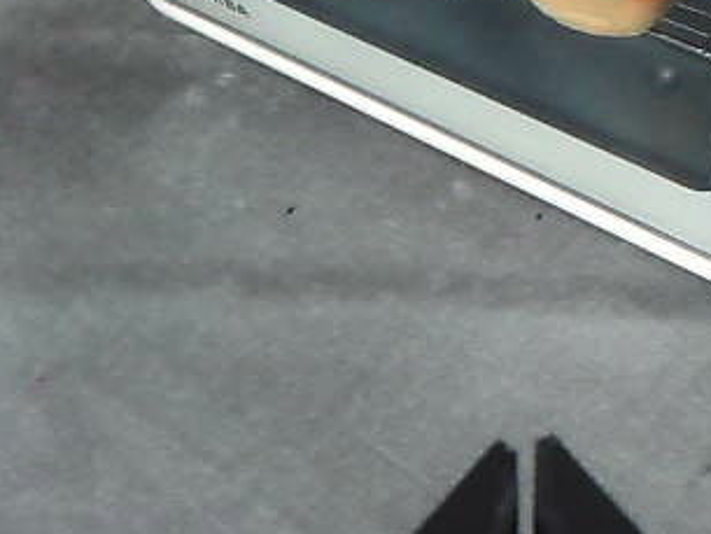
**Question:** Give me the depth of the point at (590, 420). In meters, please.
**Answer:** 0.354 meters.

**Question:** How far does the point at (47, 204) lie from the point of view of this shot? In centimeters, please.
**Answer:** 45.0 centimeters.

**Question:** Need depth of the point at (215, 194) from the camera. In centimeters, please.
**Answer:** 43.6 centimeters.

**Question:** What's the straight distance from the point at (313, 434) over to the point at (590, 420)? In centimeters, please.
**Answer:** 9.6 centimeters.

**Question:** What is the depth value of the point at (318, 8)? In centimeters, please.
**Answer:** 39.0 centimeters.

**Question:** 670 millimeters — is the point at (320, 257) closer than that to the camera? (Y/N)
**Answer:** Y.

